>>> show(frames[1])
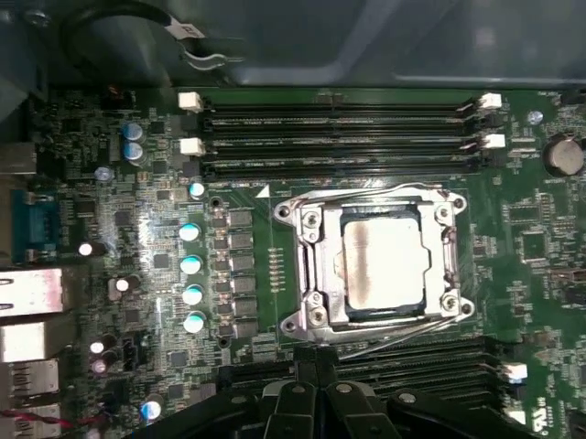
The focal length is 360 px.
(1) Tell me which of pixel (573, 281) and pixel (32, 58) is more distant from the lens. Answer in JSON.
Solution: {"result": "pixel (573, 281)"}
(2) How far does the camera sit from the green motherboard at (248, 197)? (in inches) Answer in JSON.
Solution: {"result_in": 7.0}
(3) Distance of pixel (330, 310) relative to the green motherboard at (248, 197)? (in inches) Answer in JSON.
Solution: {"result_in": 2.7}
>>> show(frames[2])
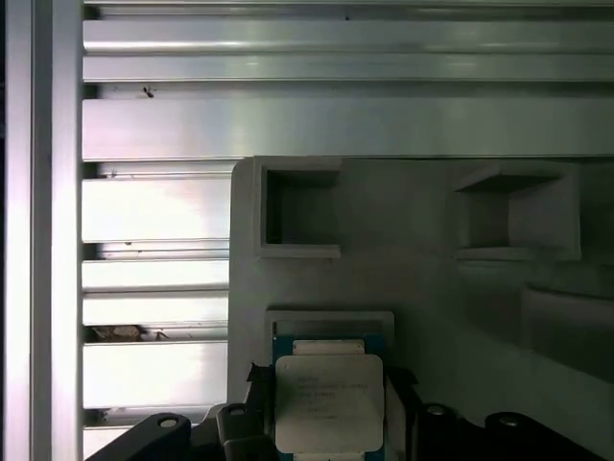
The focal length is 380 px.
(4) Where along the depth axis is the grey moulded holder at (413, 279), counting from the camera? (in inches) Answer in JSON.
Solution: {"result_in": 7.2}
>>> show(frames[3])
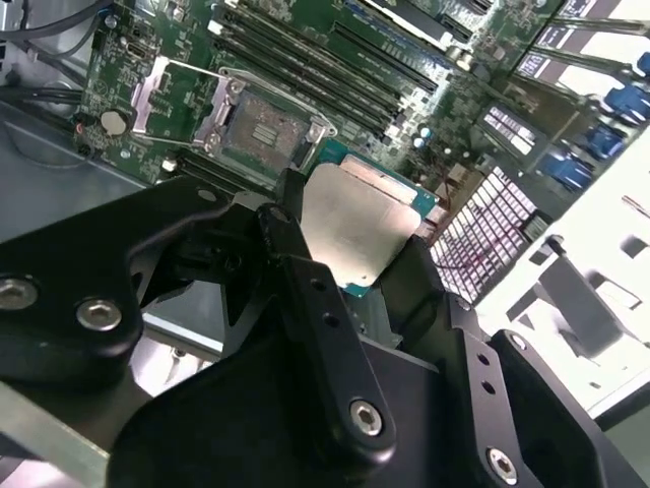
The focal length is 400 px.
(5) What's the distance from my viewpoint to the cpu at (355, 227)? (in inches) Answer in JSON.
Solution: {"result_in": 5.7}
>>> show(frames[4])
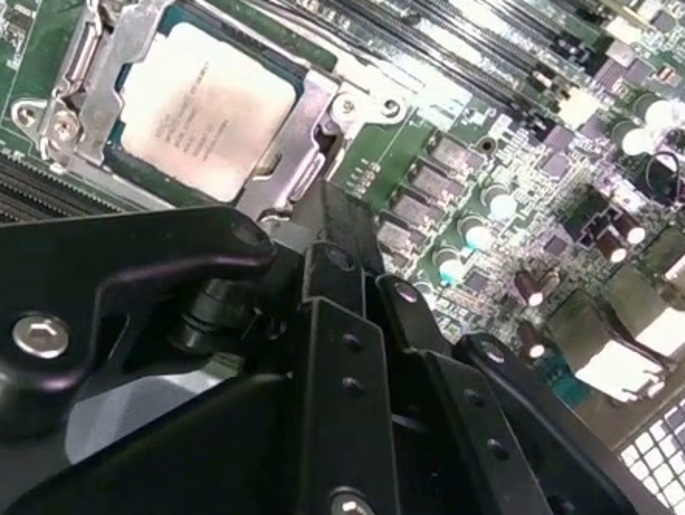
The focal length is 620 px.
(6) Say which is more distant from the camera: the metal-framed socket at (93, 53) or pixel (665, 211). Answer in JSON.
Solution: {"result": "pixel (665, 211)"}
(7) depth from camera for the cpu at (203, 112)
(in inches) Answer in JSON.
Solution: {"result_in": 6.8}
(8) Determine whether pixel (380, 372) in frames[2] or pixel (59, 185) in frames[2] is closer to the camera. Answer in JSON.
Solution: {"result": "pixel (380, 372) in frames[2]"}
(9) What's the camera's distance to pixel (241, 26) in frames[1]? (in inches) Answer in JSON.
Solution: {"result_in": 5.5}
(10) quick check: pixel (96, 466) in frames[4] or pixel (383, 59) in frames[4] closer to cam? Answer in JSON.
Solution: {"result": "pixel (96, 466) in frames[4]"}
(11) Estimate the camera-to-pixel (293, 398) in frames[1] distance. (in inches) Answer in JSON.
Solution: {"result_in": 4.1}
